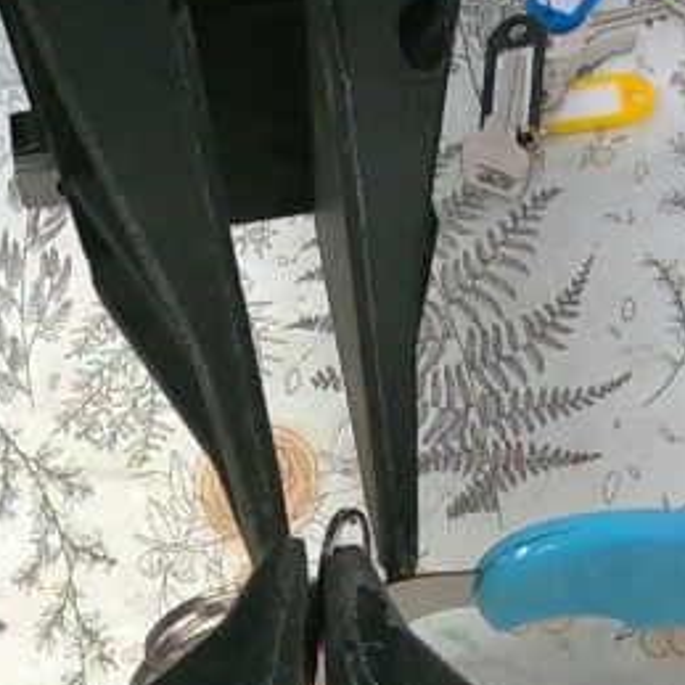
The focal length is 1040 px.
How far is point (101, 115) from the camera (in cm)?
13.0
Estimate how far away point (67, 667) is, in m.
0.317
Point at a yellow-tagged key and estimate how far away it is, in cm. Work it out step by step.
Pixel: (612, 99)
Endpoints: (556, 108), (655, 93)
Size in pixels = sqrt((655 - 556)^2 + (108 - 93)^2) = 100 px
Actual size: about 3.4 cm
Depth = focal length * actual size / size in pixels = 1040 * 3.4 / 100 = 35.4 cm
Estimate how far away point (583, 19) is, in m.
0.368
